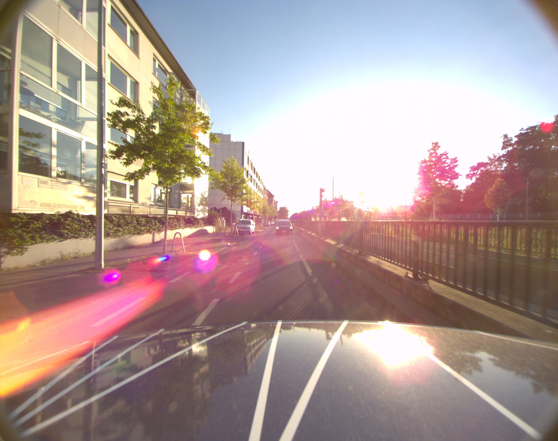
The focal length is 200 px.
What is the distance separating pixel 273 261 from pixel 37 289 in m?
6.25

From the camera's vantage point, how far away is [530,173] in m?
34.7

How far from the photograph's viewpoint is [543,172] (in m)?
33.9

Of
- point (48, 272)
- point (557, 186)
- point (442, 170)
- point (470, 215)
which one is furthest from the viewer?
point (470, 215)

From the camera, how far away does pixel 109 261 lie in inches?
277

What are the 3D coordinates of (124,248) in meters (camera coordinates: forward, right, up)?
(8.90, -7.07, -1.15)

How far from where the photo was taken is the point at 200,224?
17.4 m

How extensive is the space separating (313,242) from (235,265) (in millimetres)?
6526

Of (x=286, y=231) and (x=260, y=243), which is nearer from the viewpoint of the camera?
(x=260, y=243)

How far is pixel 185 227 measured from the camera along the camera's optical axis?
14.9 meters

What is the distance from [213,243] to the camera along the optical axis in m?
13.6

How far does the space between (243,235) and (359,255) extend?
16.1 m

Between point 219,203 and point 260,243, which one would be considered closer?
point 260,243

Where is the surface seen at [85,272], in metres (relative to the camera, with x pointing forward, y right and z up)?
(5.65, -5.62, -1.43)

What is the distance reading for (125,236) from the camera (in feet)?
28.8

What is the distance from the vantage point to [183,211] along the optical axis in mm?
18127

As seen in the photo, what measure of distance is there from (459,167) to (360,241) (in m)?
11.0

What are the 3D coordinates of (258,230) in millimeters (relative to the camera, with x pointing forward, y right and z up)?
(30801, -3329, -1174)

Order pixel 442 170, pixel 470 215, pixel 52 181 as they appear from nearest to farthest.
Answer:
pixel 52 181 < pixel 442 170 < pixel 470 215

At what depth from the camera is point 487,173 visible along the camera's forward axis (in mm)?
43034

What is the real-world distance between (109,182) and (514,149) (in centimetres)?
6984

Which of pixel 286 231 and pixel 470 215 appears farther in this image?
pixel 470 215

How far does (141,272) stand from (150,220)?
300 inches
